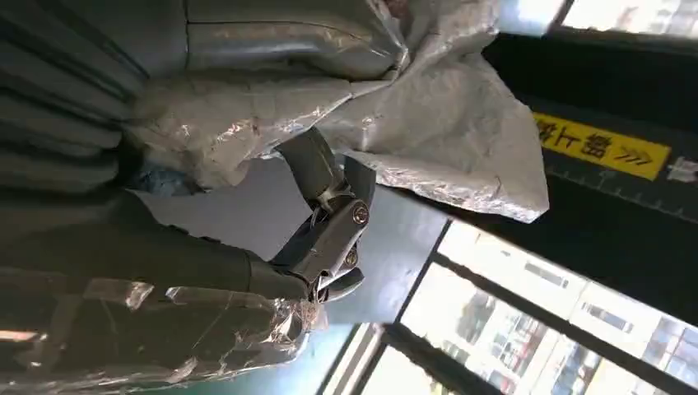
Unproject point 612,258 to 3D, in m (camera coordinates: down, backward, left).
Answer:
(0.035, -0.211, -0.157)

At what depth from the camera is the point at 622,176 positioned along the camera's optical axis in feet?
0.71

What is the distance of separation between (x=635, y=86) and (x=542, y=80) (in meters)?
0.05

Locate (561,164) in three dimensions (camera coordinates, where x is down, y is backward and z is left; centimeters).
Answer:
(-2.4, -23.5, -14.1)

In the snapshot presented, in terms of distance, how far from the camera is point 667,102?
214 mm

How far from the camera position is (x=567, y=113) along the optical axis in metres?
0.24

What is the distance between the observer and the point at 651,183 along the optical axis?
0.685 ft

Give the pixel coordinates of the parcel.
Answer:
[445,123]

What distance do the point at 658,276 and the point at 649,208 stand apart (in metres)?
0.04

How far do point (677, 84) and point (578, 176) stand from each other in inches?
2.98

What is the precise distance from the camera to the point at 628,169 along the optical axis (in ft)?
0.71

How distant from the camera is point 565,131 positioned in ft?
0.78

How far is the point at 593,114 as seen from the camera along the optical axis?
23.2 centimetres

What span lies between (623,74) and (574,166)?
6.7 cm

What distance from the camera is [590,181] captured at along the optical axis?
8.86 inches
